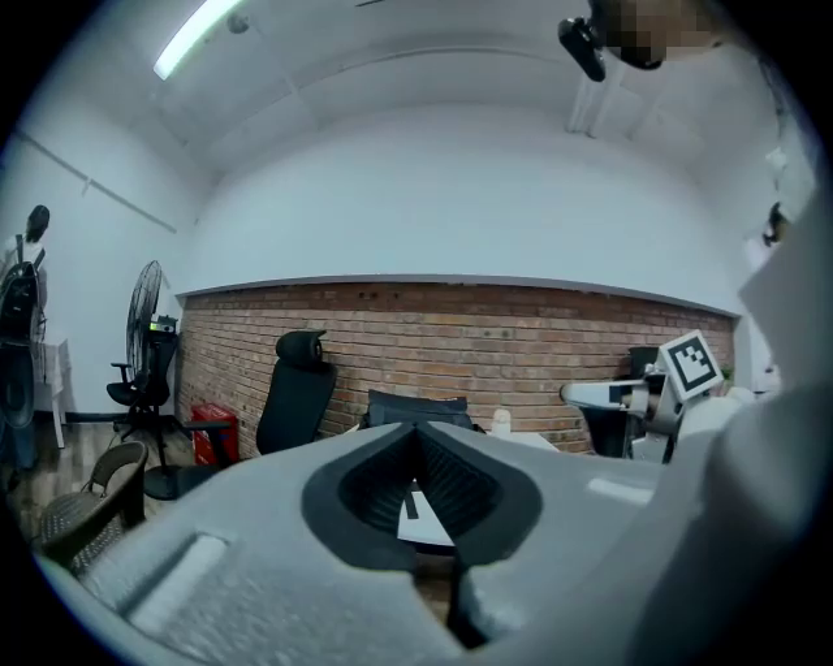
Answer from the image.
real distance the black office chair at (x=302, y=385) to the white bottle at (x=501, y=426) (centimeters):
82.3
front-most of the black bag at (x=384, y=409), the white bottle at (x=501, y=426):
black bag
